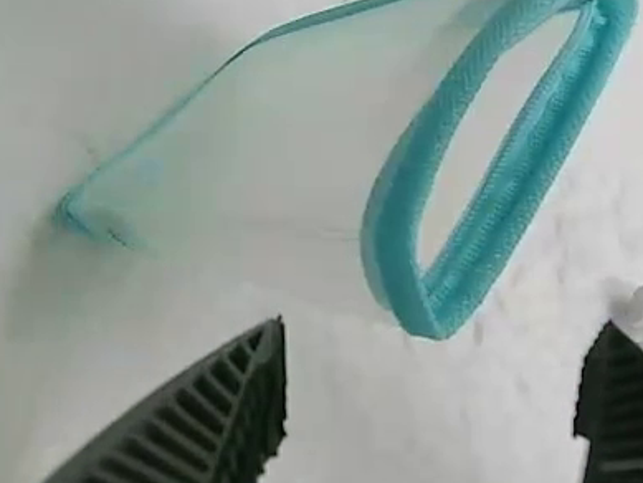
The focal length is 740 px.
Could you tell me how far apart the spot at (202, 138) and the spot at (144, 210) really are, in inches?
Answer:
Close to 1.9 inches.
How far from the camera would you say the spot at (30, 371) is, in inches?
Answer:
About 12.2 inches.
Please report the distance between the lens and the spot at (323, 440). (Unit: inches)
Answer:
Somewhere near 12.4 inches.
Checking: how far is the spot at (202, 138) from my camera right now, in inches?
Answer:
It's 14.3 inches away.
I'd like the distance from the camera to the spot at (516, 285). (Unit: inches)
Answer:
About 14.0 inches.
